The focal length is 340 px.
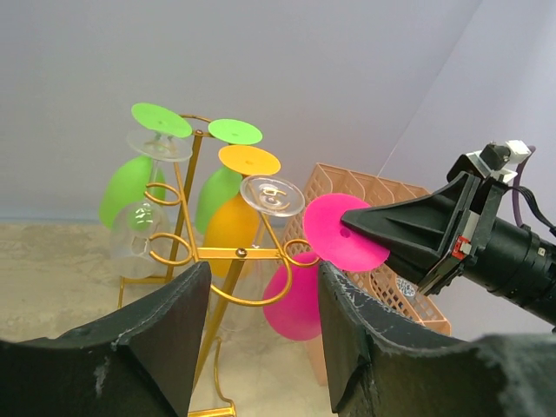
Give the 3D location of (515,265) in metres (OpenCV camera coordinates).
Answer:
(0.174, 0.040, 0.250)

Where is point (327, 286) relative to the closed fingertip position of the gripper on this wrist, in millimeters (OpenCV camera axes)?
(24, 1, -33)

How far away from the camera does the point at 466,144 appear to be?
0.838 meters

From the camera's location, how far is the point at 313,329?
33.8 centimetres

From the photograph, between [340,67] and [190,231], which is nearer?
[190,231]

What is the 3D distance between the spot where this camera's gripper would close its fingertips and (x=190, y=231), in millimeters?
148

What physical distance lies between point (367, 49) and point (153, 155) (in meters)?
0.622

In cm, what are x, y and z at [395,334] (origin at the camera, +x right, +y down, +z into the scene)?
(2.5, 2.7, 7.3)

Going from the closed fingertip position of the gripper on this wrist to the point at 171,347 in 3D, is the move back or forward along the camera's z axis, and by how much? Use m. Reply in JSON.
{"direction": "back", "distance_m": 0.056}

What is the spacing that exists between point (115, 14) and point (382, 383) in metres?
0.654

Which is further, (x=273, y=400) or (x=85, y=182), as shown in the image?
(x=85, y=182)

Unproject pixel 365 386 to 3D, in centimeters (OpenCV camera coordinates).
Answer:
(1.7, 3.6, 6.9)

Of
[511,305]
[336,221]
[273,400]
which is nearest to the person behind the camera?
[336,221]

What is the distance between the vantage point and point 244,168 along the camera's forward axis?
0.388 meters

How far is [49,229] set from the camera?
2.112 feet

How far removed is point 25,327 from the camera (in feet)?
1.592

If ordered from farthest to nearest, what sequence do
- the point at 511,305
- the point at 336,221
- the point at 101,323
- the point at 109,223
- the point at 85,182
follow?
the point at 511,305, the point at 85,182, the point at 109,223, the point at 336,221, the point at 101,323

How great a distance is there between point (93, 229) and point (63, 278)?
0.139 meters

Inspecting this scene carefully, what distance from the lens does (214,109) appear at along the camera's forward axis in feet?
2.305

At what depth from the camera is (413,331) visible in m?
0.075

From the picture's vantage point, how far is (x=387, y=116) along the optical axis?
92.4 cm

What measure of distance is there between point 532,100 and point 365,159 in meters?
0.412

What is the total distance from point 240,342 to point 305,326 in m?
0.313

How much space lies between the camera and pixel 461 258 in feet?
0.773

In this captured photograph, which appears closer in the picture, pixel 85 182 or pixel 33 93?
pixel 33 93

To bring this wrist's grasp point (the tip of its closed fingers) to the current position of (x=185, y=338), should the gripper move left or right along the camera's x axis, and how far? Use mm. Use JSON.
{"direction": "left", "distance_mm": 22}

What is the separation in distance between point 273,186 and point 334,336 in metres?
0.273
